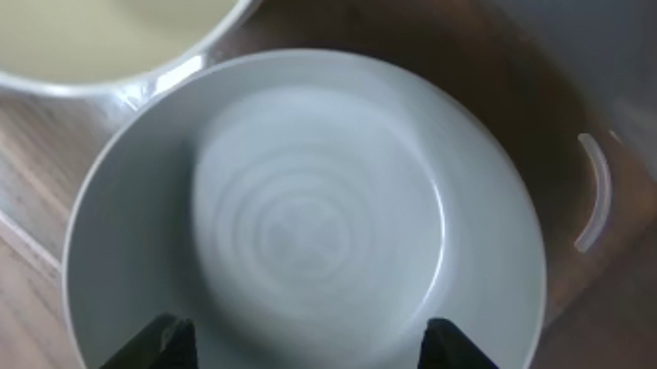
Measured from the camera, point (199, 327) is 20.8 cm away.
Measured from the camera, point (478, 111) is 20.0 cm away.
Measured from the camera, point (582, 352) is 22.1 cm away.
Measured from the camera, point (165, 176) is 19.8 cm away.
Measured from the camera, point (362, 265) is 20.9 cm away.
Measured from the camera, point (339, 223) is 20.6 cm away.
